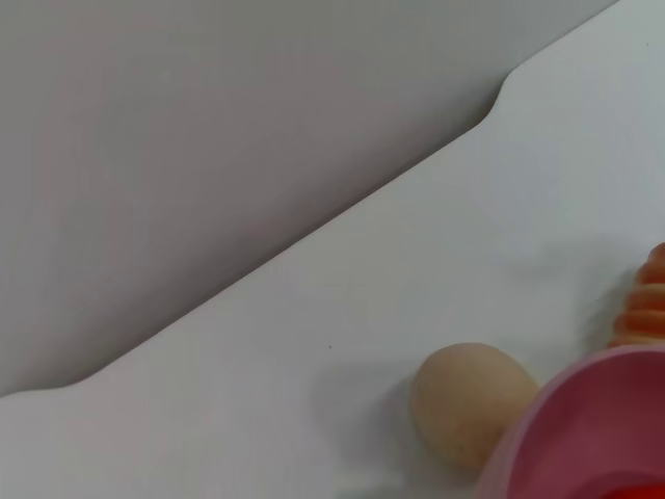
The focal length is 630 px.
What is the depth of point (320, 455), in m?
0.327
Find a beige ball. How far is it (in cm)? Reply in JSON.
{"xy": [470, 390], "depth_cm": 29.1}
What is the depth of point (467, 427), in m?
0.285
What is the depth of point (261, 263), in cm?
44.3
